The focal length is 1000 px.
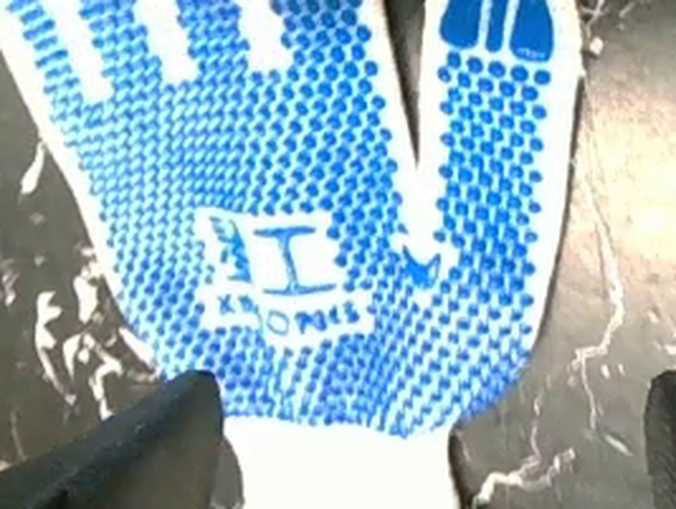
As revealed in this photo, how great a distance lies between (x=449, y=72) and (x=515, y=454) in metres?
0.10

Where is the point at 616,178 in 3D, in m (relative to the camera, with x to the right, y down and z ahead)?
(0.054, -0.015, 0.188)

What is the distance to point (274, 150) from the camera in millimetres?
217

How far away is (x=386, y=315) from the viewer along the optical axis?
0.22 metres

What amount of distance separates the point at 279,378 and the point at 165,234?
1.81 inches

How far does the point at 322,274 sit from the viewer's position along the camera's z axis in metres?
0.23

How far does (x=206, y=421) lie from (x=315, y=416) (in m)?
0.10

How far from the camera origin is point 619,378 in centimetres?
20.9

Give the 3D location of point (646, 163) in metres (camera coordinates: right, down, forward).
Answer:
(0.058, -0.017, 0.183)

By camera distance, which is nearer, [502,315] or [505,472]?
[502,315]

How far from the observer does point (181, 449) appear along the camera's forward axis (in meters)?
0.14

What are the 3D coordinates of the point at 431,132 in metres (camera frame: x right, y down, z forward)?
(0.019, -0.024, 0.199)

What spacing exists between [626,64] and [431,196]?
0.05 meters

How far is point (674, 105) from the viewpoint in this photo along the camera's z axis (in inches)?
6.90

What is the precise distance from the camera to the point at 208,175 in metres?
0.23

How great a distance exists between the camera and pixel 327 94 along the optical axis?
207mm

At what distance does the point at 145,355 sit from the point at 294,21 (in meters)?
0.12

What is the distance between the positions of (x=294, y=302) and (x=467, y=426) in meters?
0.05

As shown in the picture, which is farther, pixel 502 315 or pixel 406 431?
pixel 406 431

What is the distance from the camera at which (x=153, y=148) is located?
24.2 cm

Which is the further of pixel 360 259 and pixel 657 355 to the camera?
pixel 360 259
